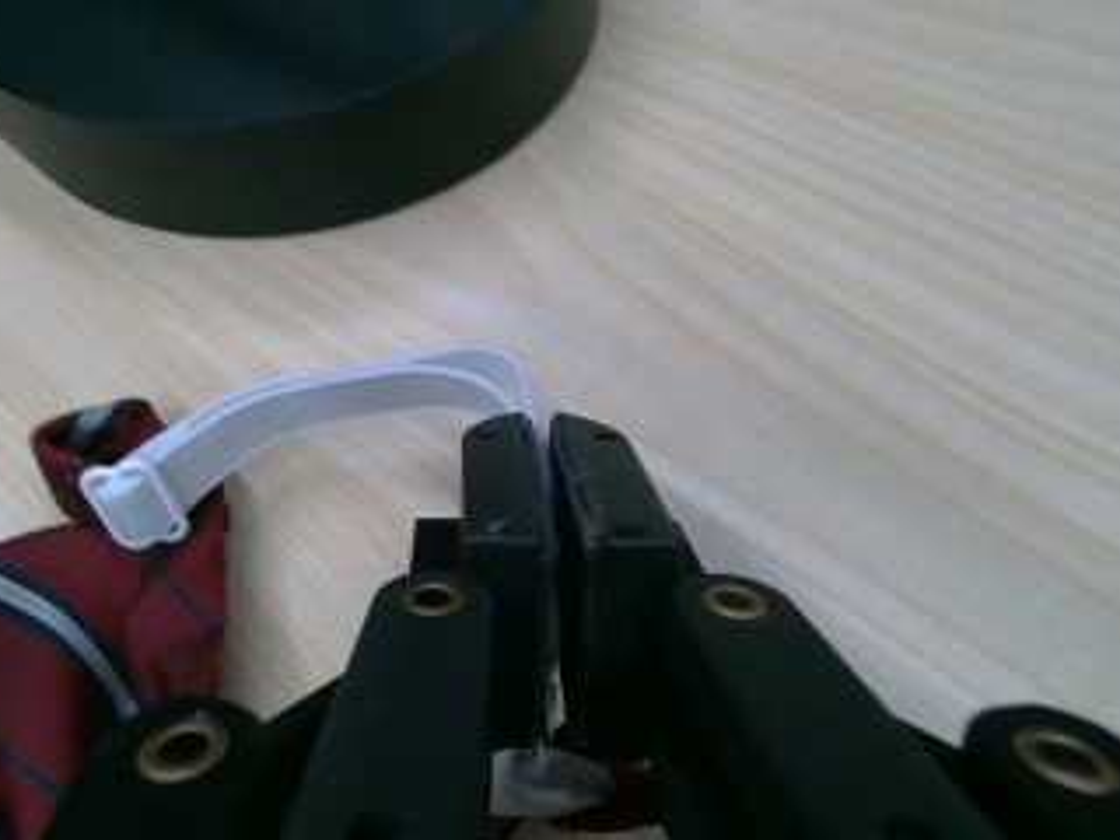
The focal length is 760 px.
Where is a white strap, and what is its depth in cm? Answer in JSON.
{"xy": [145, 491], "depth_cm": 11.2}
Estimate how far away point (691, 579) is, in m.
0.074
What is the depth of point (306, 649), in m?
0.119
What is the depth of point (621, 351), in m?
0.140
